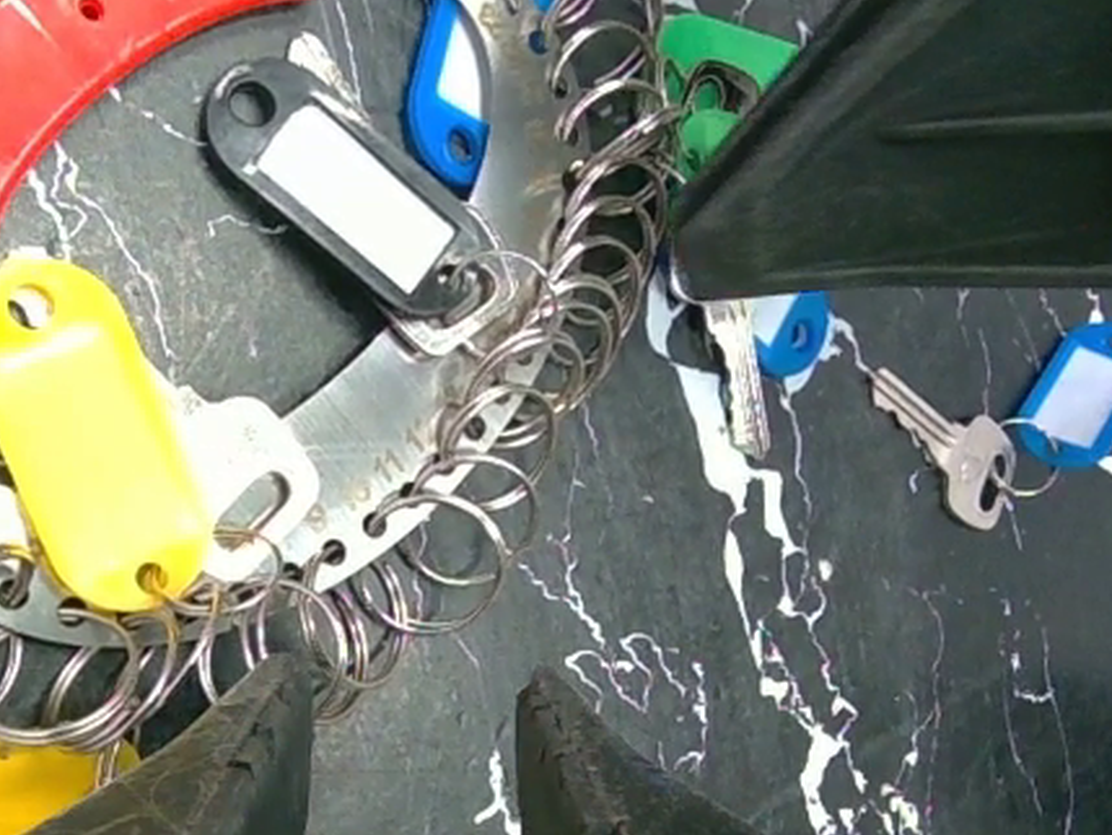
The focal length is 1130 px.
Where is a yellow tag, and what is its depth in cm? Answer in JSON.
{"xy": [60, 372], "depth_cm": 14.6}
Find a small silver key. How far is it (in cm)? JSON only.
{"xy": [968, 447], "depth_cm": 25.6}
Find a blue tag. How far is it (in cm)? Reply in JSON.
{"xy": [1097, 377], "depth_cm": 27.0}
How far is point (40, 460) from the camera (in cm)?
14.5
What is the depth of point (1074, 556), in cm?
28.3
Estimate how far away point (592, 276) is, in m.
0.201
